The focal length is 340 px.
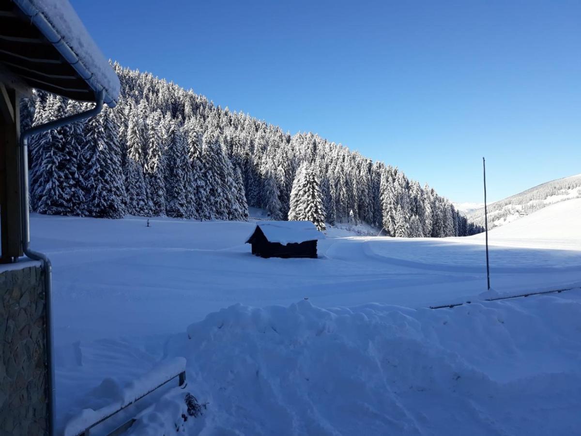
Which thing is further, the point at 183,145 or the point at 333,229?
the point at 333,229

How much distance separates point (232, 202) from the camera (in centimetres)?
4909

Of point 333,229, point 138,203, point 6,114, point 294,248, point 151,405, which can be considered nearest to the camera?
point 6,114

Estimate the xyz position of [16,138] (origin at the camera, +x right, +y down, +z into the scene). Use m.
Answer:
(-2.43, -0.71, 2.98)

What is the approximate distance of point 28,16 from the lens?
217cm

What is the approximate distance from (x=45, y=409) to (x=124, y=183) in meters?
41.9

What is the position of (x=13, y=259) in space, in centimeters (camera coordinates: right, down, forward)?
(-243, 36, 295)

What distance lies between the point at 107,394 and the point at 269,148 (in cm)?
6773

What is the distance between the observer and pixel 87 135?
109 feet

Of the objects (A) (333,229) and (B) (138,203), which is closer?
(B) (138,203)

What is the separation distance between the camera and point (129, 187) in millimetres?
41500

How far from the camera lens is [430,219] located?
251 feet

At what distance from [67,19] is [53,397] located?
10.9 ft

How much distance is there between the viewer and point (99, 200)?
110 ft

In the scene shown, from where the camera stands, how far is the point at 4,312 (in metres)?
2.64

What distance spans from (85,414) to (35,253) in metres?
1.74

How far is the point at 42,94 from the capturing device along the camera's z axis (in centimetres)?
3662

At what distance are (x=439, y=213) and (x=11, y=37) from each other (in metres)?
86.0

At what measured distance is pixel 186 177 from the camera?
45094 mm

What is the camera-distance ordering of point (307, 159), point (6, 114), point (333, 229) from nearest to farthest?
point (6, 114) < point (333, 229) < point (307, 159)

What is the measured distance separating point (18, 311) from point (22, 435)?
108 centimetres

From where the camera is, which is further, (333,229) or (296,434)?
(333,229)

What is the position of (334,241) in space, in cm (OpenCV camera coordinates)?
(583, 303, 4428)
